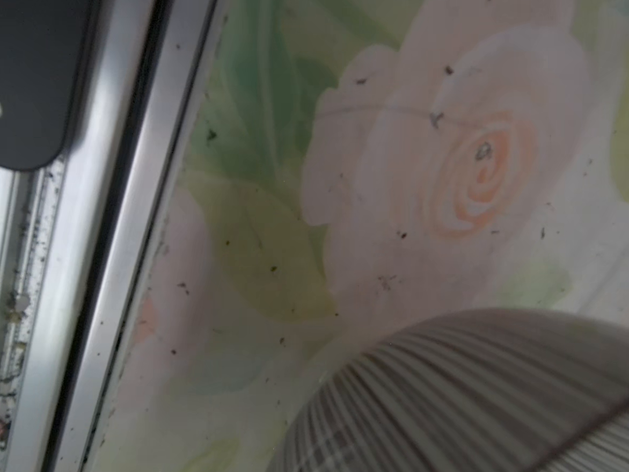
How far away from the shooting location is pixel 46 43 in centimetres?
6.8

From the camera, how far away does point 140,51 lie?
0.08 m

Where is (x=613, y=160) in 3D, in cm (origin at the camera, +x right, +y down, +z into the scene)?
(11.7, -2.6, 16.9)

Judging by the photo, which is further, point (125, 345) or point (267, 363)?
point (267, 363)

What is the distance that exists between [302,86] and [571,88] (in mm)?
100

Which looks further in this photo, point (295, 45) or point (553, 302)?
point (553, 302)

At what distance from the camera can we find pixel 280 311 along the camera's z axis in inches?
4.71

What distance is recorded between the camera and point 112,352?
0.322 feet

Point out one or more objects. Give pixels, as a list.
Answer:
- ribbed bowl (483, 450)

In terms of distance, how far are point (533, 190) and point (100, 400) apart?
17.0 centimetres

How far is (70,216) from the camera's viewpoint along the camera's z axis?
0.08 m

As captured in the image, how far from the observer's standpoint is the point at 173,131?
90 mm

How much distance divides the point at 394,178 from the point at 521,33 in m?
0.05

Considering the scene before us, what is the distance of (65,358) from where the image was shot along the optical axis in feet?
0.31

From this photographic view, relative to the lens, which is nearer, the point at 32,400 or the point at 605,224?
the point at 32,400

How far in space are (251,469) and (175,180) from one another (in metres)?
0.11

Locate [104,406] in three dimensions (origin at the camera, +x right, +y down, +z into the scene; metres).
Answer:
(-0.067, 0.051, 0.102)

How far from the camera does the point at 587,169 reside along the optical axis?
0.16 meters
